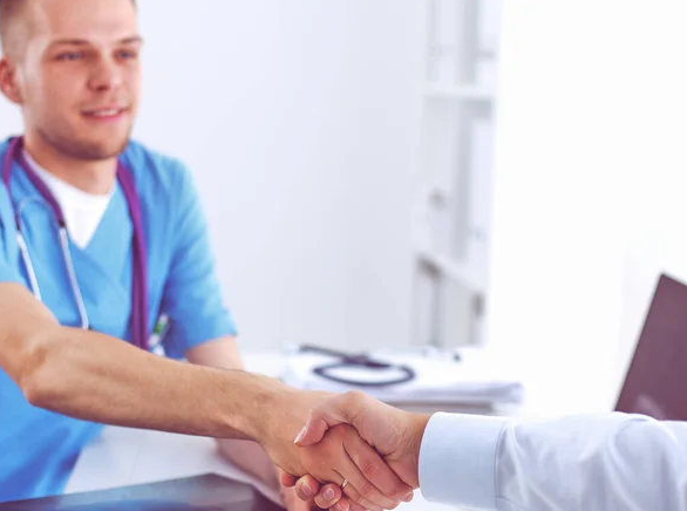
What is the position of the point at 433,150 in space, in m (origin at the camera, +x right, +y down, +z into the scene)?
(0.29, -0.34, 2.92)

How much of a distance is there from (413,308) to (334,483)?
2.10 meters

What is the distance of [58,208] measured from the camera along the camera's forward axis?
4.32 ft

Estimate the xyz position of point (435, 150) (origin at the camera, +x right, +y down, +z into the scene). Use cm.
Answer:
(30, -34, 292)

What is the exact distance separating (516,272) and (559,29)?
47 centimetres

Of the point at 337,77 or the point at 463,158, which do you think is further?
the point at 337,77

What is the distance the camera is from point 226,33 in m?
3.14

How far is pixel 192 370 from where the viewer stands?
1.09 meters

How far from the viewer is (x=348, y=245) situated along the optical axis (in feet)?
10.9

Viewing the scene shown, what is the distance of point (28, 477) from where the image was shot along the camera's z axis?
123 centimetres

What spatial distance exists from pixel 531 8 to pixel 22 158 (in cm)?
95

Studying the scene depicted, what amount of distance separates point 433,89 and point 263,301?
1.07 metres

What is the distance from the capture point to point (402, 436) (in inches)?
41.4

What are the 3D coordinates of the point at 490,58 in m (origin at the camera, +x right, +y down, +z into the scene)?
(0.37, -0.49, 2.24)

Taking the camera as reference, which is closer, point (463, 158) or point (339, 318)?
point (463, 158)

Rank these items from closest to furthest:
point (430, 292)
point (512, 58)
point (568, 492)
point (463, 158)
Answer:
point (568, 492) → point (512, 58) → point (463, 158) → point (430, 292)

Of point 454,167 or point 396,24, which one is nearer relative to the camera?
point 454,167

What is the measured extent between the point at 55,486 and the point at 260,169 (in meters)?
2.17

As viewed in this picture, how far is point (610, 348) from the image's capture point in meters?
1.46

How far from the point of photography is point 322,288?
335cm

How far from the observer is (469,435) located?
97 cm

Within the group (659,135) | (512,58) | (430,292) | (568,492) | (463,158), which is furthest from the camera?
(430,292)

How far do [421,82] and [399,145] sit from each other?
0.32m
